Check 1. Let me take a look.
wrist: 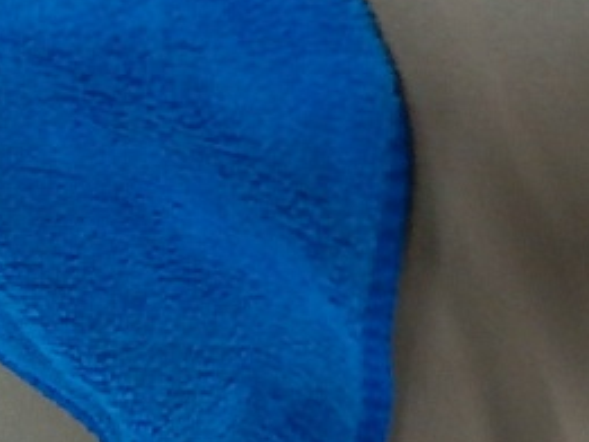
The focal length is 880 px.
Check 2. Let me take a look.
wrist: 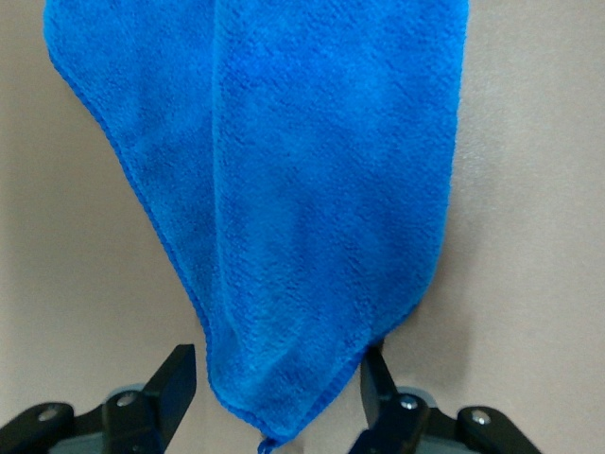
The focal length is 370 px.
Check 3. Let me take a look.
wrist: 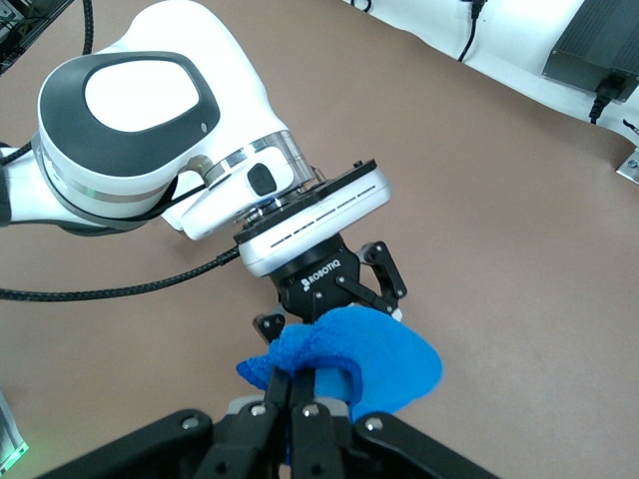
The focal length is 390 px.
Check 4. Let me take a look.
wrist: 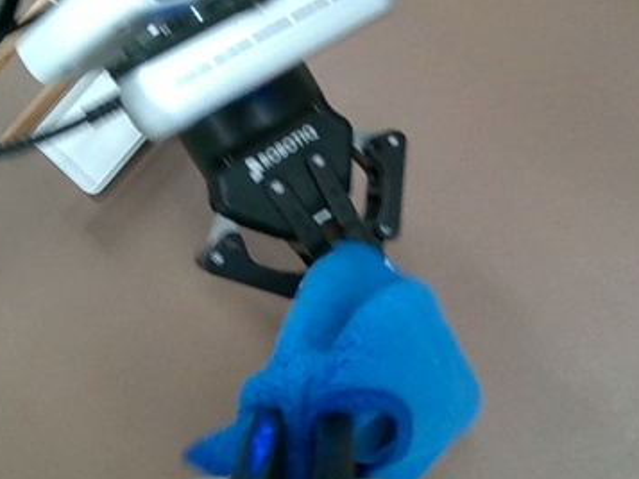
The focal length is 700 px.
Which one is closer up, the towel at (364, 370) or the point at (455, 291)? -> Weighing the towel at (364, 370) against the point at (455, 291) for camera distance, the nearer is the towel at (364, 370).
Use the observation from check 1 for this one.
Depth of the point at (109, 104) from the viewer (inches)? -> The point at (109, 104) lies at roughly 6.3 inches from the camera.
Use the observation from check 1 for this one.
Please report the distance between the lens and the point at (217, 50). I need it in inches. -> The z-distance from the camera to the point at (217, 50) is 5.9 inches.
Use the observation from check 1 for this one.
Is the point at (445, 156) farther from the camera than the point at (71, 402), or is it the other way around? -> Comparing how far the point at (445, 156) and the point at (71, 402) are from the camera, the farther is the point at (71, 402).
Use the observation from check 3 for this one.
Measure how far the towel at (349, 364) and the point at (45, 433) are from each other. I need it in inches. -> From the towel at (349, 364) to the point at (45, 433) it is 26.9 inches.
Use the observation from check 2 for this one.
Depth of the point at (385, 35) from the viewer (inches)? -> The distance from the camera to the point at (385, 35) is 4.8 inches.
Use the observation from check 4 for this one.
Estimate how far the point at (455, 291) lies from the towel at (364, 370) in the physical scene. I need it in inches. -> The segment joining the towel at (364, 370) and the point at (455, 291) has a length of 16.0 inches.
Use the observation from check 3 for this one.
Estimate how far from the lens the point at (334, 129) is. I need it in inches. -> The camera is separated from the point at (334, 129) by 25.5 inches.
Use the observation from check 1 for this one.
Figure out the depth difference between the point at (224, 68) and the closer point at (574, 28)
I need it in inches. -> The distance from the camera to the point at (224, 68) exceeds that to the point at (574, 28) by 0.8 inches.
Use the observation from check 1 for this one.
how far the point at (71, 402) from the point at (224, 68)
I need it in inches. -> The segment joining the point at (71, 402) and the point at (224, 68) has a length of 3.0 inches.
